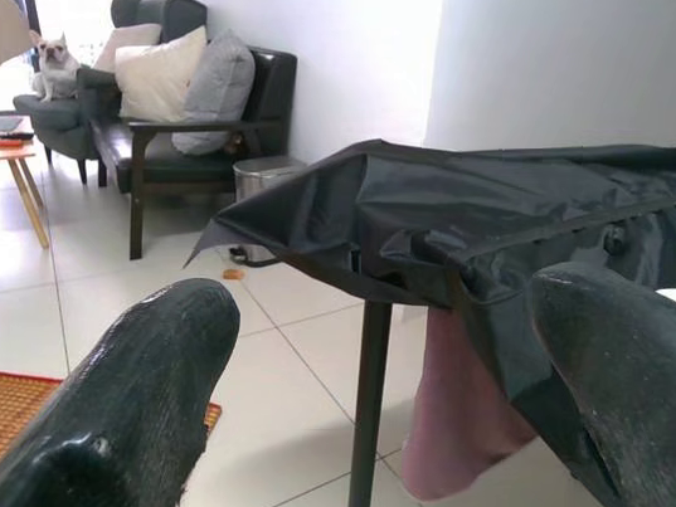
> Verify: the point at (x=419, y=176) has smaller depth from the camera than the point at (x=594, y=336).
No.
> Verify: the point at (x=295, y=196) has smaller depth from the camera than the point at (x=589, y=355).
No.
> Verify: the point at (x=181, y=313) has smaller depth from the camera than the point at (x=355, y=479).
Yes.
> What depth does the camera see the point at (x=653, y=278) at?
Approximately 0.389 m.
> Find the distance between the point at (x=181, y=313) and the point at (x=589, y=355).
Approximately 0.065 m.
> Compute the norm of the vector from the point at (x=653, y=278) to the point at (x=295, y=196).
Approximately 0.358 m.
